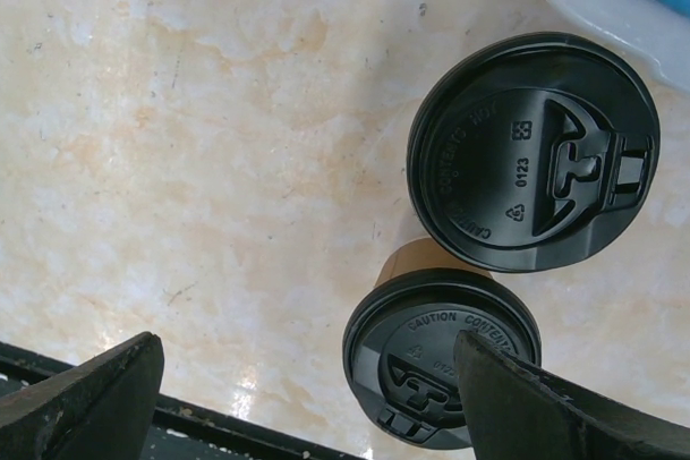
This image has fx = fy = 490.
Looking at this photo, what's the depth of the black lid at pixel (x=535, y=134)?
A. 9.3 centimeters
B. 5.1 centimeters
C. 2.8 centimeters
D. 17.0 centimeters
D
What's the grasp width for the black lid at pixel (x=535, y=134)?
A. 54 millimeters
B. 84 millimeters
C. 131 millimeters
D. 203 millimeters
B
